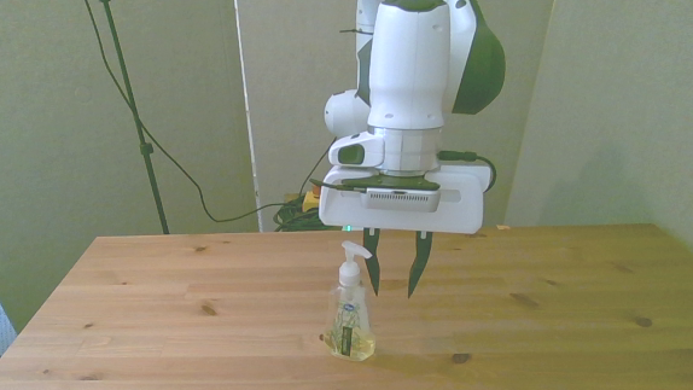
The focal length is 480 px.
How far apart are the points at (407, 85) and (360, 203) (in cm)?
14.7
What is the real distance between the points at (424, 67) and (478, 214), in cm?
17.9
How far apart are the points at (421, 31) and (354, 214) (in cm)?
21.2
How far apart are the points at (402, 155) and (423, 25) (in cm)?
12.7
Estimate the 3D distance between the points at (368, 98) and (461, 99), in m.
0.116
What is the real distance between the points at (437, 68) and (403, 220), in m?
0.173
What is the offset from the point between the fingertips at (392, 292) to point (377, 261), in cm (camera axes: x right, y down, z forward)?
-2.5, -4.2, -2.5
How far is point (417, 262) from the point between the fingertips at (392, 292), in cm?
5.9
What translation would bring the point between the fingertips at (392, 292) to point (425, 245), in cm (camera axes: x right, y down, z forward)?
3.2, -6.1, -4.8
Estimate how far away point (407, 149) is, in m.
0.520
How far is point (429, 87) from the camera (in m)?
0.496
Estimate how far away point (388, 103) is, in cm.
51.2
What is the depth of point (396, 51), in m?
0.485
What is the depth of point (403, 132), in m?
0.513
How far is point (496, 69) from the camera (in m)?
0.560
